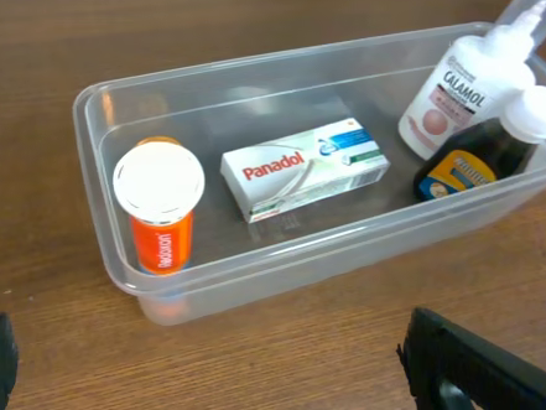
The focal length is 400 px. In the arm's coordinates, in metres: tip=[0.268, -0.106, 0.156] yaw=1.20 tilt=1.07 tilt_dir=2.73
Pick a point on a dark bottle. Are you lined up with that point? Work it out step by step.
Dark bottle: pixel (483, 154)
Where the gripper would land, going straight down: below the image
Error right in the image ≈ 0.185 m
Error up in the image ≈ 0.145 m
Image right, in the arm's axes = (cos(yaw), sin(yaw)) = (cos(1.20), sin(1.20)) = (0.362, 0.932)
Image up, in the arm's axes = (-sin(yaw), cos(yaw)) = (-0.932, 0.362)
Move = error right × image right + error up × image up = 0.185 × (0.362, 0.932) + 0.145 × (-0.932, 0.362) = (-0.068, 0.225) m
Goal = tip + move = (0.268, -0.106) + (-0.068, 0.225) = (0.200, 0.119) m
Distance to move = √((-0.068)² + 0.225²) = 0.235 m
Lined up (within 0.02 m)? 0.235 ≥ 0.02, so no
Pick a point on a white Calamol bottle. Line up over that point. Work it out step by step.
White Calamol bottle: pixel (481, 76)
Where the gripper would land, going straight down: below the image
Error right in the image ≈ 0.193 m
Error up in the image ≈ 0.201 m
Image right, in the arm's axes = (cos(yaw), sin(yaw)) = (cos(1.20), sin(1.20)) = (0.362, 0.932)
Image up, in the arm's axes = (-sin(yaw), cos(yaw)) = (-0.932, 0.362)
Move = error right × image right + error up × image up = 0.193 × (0.362, 0.932) + 0.201 × (-0.932, 0.362) = (-0.117, 0.253) m
Goal = tip + move = (0.268, -0.106) + (-0.117, 0.253) = (0.151, 0.147) m
Distance to move = √((-0.117)² + 0.253²) = 0.279 m
Lined up before the move (within 0.02 m)? 0.279 ≥ 0.02, so no
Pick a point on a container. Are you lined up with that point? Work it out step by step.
Container: pixel (228, 104)
Where the gripper would land, going straight down: below the image
Error right in the image ≈ 0.017 m
Error up in the image ≈ 0.183 m
Image right, in the arm's axes = (cos(yaw), sin(yaw)) = (cos(1.20), sin(1.20)) = (0.362, 0.932)
Image up, in the arm's axes = (-sin(yaw), cos(yaw)) = (-0.932, 0.362)
Move = error right × image right + error up × image up = 0.017 × (0.362, 0.932) + 0.183 × (-0.932, 0.362) = (-0.164, 0.082) m
Goal = tip + move = (0.268, -0.106) + (-0.164, 0.082) = (0.104, -0.024) m
Distance to move = √((-0.164)² + 0.082²) = 0.183 m
Lined up (within 0.02 m)? 0.183 ≥ 0.02, so no
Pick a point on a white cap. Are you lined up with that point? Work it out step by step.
White cap: pixel (539, 113)
Where the gripper would land, going straight down: below the image
Error right in the image ≈ 0.192 m
Error up in the image ≈ 0.142 m
Image right, in the arm's axes = (cos(yaw), sin(yaw)) = (cos(1.20), sin(1.20)) = (0.362, 0.932)
Image up, in the arm's axes = (-sin(yaw), cos(yaw)) = (-0.932, 0.362)
Move = error right × image right + error up × image up = 0.192 × (0.362, 0.932) + 0.142 × (-0.932, 0.362) = (-0.063, 0.230) m
Goal = tip + move = (0.268, -0.106) + (-0.063, 0.230) = (0.205, 0.124) m
Distance to move = √((-0.063)² + 0.230²) = 0.238 m
Lined up (within 0.02 m)? 0.238 ≥ 0.02, so no
